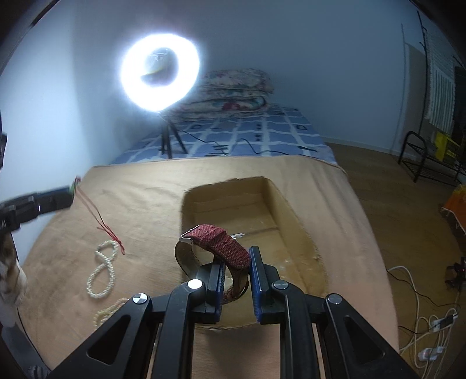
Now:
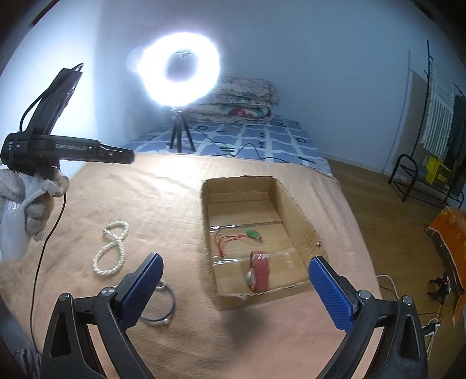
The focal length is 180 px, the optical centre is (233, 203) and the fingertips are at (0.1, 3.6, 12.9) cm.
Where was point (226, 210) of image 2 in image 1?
[215, 220]
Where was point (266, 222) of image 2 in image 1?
[260, 230]
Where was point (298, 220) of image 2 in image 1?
[294, 227]
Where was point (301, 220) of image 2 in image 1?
[297, 228]
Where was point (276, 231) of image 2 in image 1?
[270, 240]
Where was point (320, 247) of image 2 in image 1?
[318, 261]
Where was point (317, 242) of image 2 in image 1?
[314, 255]
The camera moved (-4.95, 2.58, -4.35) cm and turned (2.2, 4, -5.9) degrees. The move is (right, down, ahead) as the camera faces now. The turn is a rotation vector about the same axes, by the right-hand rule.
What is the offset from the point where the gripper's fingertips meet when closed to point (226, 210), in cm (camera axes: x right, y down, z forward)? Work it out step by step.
Match in image 1: (215, 220)
Lens distortion: small
Corrected for the turn = (215, 220) rotated by (-2.2, -4, 5.9) degrees = (200, 225)
Parallax in x = 200 − 226 = -26 px
Pixels from centre = 200 − 233 = -33 px
Depth = (focal length × move right − pixels from centre × move ahead) / parallax = (180 × (-4.95) − (-33) × (-4.35)) / (-26) = (-891 − 143.55) / (-26) = -1034.55 / (-26) = 39.8 cm
Right of the camera ≈ -1.6 cm
Down from the camera ≈ 1.7 cm
From the fingertips = (right, down, depth) − fingertips = (-1.6, 1.7, 39.8) − (0.1, 3.6, 12.9) = (-1.7, -1.9, 26.9) cm
If I closed now, would that point be between the fingertips? no
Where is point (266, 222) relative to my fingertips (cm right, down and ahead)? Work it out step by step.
Match in image 1: (260, 230)
Lens distortion: small
Corrected for the turn = (260, 230) rotated by (-2.2, -4, 5.9) degrees = (244, 239)
Parallax in x = 244 − 266 = -22 px
Pixels from centre = 244 − 233 = 11 px
Depth = (focal length × move right − pixels from centre × move ahead) / parallax = (180 × (-4.95) − 11 × (-4.35)) / (-22) = (-891 − (-47.85)) / (-22) = -843.15 / (-22) = 38.3 cm
Right of the camera ≈ 7.1 cm
Down from the camera ≈ 4.3 cm
From the fingertips = (right, down, depth) − fingertips = (7.1, 4.3, 38.3) − (0.1, 3.6, 12.9) = (7.0, 0.7, 25.4) cm
If I closed now, would that point be between the fingertips? no
